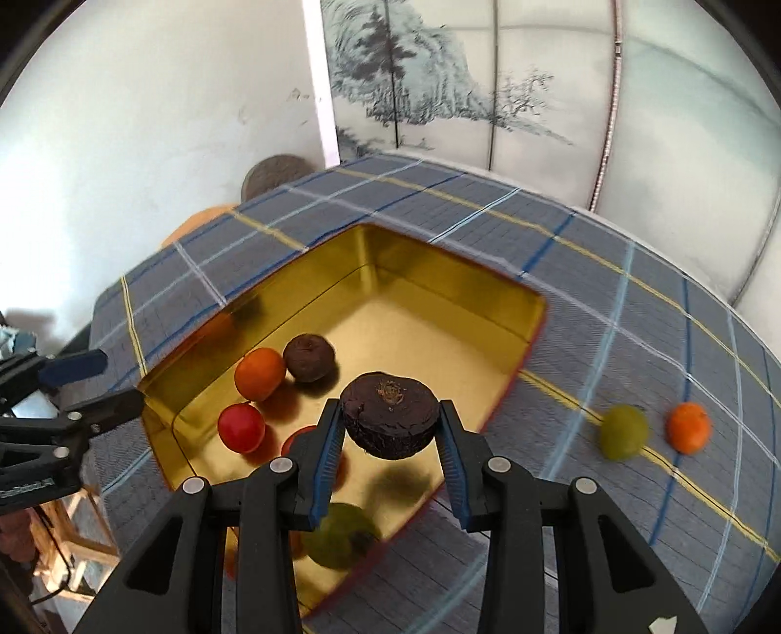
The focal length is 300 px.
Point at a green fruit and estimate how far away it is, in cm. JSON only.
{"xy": [625, 430], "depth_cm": 13.1}
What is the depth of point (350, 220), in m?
0.361
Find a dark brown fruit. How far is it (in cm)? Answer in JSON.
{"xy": [389, 419], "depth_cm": 10.1}
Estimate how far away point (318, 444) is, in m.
0.087
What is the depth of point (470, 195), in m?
0.402
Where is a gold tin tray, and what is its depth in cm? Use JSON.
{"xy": [414, 303], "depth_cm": 25.0}
